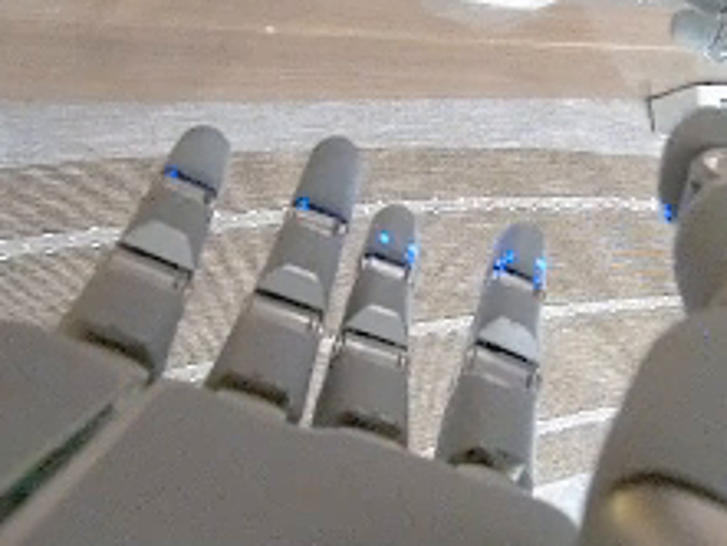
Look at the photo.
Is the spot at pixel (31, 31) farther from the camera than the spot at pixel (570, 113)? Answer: nope
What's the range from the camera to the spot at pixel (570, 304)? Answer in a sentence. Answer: The distance between the lens and the spot at pixel (570, 304) is 74.4 centimetres.
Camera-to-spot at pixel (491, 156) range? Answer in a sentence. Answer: The distance from the camera to the spot at pixel (491, 156) is 71.3 centimetres.
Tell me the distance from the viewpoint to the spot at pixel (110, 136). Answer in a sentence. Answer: From the viewpoint of this photo, the spot at pixel (110, 136) is 55.6 centimetres away.
